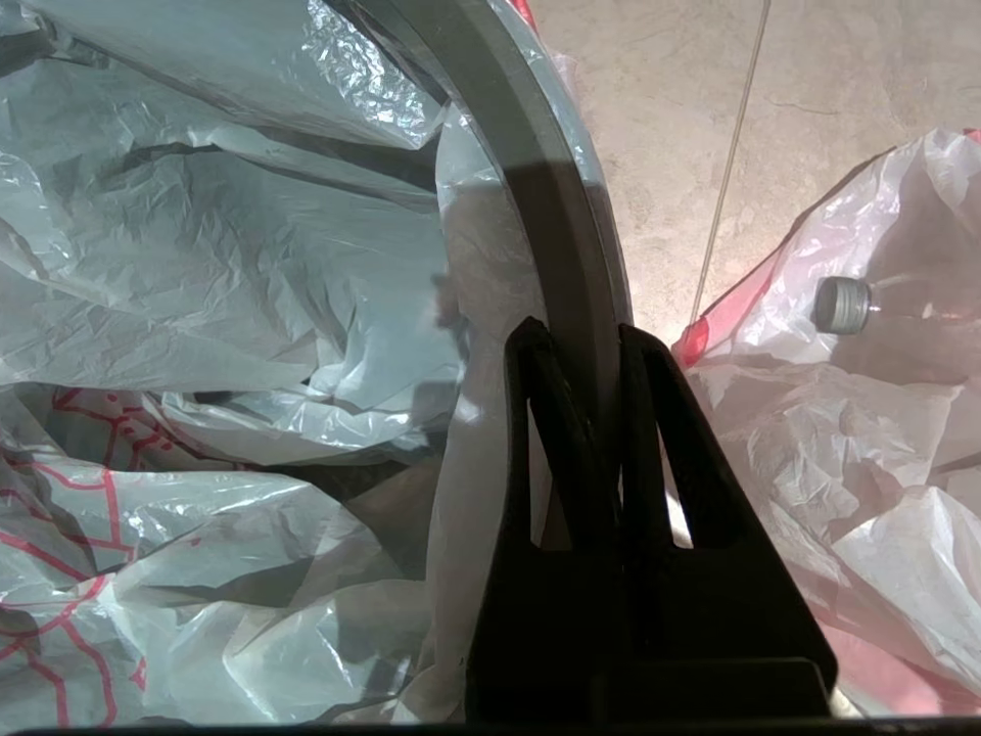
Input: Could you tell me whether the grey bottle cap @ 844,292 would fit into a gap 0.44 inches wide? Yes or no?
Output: No
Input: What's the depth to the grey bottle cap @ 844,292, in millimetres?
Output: 319 millimetres
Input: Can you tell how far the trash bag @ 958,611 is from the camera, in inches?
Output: 5.6 inches
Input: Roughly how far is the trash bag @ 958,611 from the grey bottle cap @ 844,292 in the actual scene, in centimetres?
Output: 20.6 centimetres
